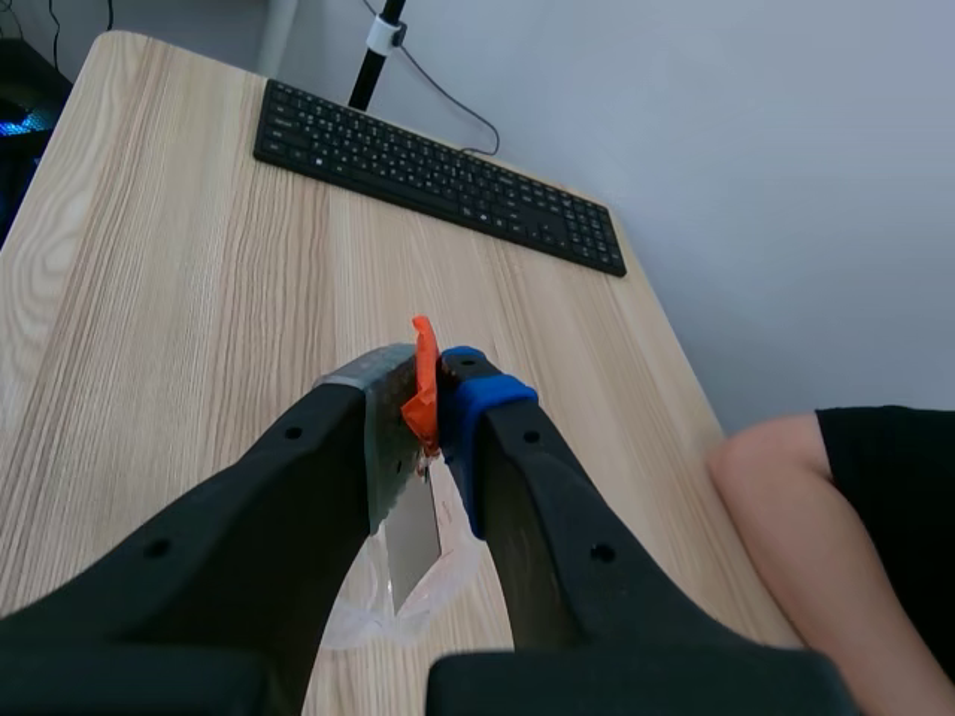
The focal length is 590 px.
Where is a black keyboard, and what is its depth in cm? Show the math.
Pixel: (440, 178)
Opposite edges: (260, 118), (616, 237)
Span in the image = sqrt((616 - 260)^2 + (237 - 118)^2) = 375 px
Actual span ≈ 41.2 cm
Depth = focal length * actual span / span in the image = 590 * 41.2 / 375 = 64.8 cm
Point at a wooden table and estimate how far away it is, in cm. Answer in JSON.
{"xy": [178, 315], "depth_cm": 37.2}
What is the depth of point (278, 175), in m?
0.506
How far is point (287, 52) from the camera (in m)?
0.900
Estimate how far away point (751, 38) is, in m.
0.632
